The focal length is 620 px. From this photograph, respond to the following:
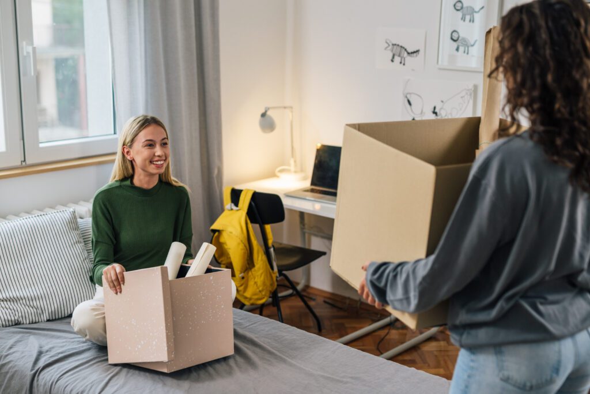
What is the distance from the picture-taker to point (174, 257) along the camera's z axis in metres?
2.08

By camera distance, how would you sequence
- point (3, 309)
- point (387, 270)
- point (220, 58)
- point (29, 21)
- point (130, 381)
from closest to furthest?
point (387, 270) → point (130, 381) → point (3, 309) → point (29, 21) → point (220, 58)

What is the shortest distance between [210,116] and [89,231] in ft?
3.33

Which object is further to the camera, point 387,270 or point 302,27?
point 302,27

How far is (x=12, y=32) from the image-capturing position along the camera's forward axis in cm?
263

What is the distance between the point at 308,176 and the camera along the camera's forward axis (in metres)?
3.86

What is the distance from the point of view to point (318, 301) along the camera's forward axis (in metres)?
3.67

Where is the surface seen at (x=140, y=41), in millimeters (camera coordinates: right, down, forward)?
(-737, -744, 2975)

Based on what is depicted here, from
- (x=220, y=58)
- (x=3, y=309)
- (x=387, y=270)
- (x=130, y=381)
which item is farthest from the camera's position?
(x=220, y=58)

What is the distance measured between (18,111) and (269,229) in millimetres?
1233

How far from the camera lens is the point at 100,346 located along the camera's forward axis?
84.0 inches

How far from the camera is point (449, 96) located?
3.22 metres

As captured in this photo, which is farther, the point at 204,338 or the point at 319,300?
the point at 319,300

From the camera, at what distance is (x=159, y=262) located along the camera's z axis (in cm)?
237

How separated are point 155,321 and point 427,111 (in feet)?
6.64

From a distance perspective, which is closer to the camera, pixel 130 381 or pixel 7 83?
pixel 130 381

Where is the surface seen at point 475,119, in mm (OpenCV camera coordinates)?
(432, -186, 1489)

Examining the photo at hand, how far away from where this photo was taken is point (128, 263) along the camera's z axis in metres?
2.31

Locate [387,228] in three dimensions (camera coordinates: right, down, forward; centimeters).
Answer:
(18, 6, 120)

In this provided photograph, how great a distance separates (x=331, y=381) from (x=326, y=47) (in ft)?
7.44

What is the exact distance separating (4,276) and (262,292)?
115 cm

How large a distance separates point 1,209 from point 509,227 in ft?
7.57

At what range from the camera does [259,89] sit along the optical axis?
3.78 metres
